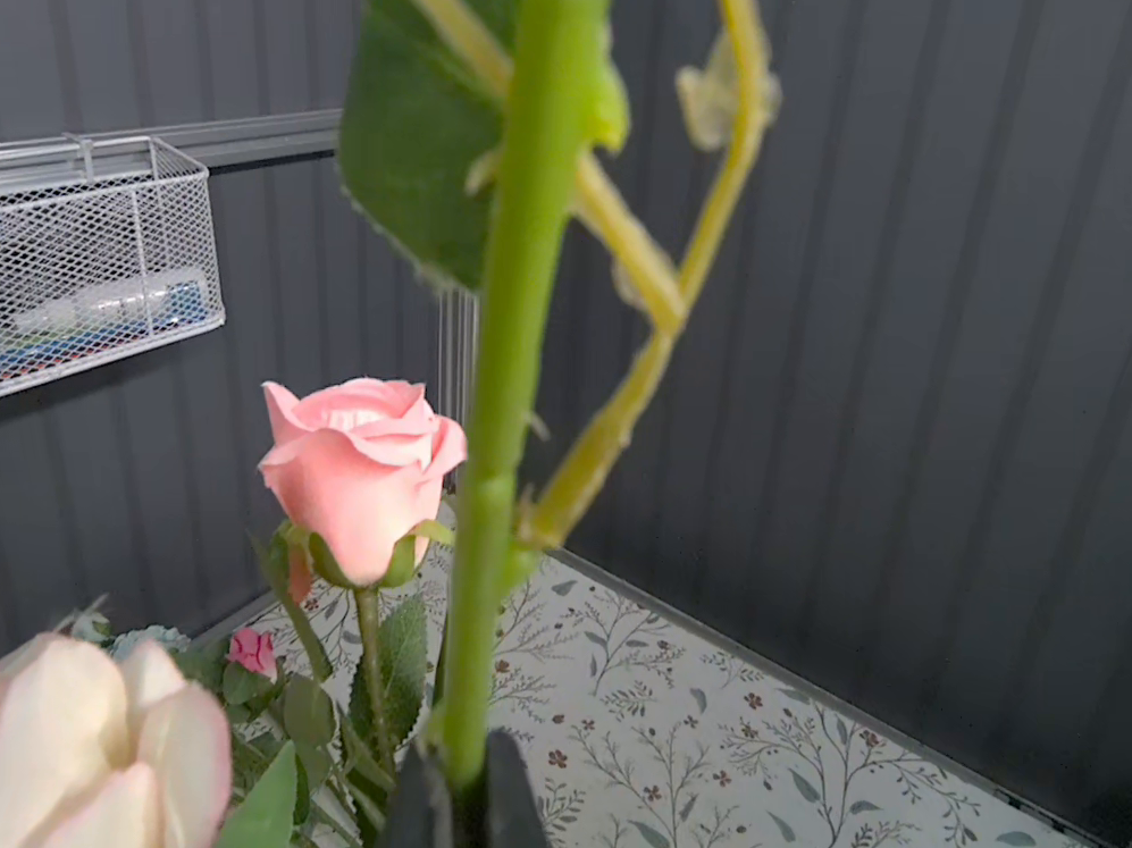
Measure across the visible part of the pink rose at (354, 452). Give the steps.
Real size: about 5.2 cm
Endpoints: (286, 515), (424, 389)
Size in pixels = sqrt((424 - 286)^2 + (515 - 389)^2) = 187 px
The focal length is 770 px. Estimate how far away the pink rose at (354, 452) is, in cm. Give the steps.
Depth = focal length * real size / size in pixels = 770 * 5.2 / 187 = 21.4 cm
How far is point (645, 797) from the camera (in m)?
0.619
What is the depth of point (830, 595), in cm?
73.4
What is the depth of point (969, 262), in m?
0.587
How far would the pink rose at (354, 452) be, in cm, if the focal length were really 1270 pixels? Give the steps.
Depth = focal length * real size / size in pixels = 1270 * 5.2 / 187 = 35.3 cm
